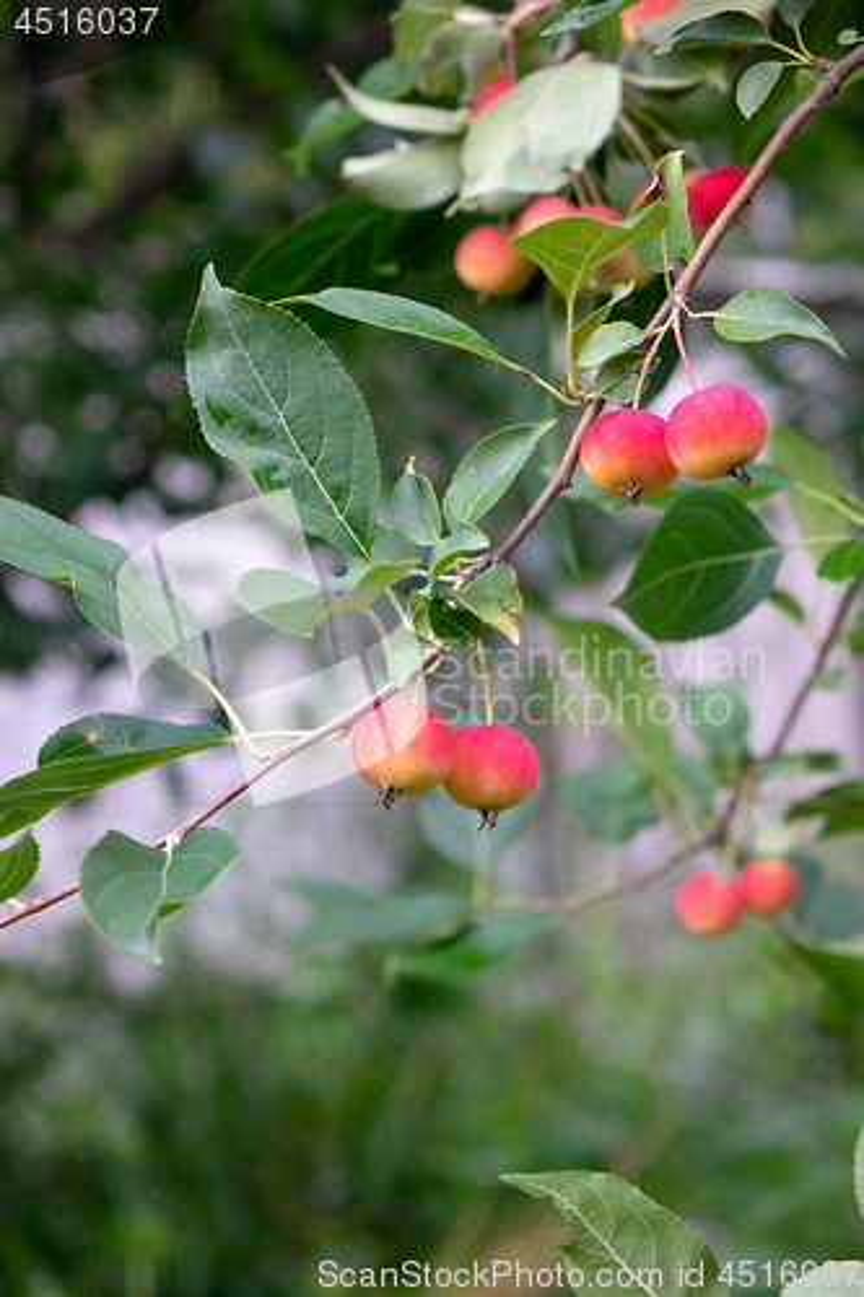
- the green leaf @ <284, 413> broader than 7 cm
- Nope.
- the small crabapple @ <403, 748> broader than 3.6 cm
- Nope.
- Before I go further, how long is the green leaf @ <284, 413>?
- 6.1 cm.
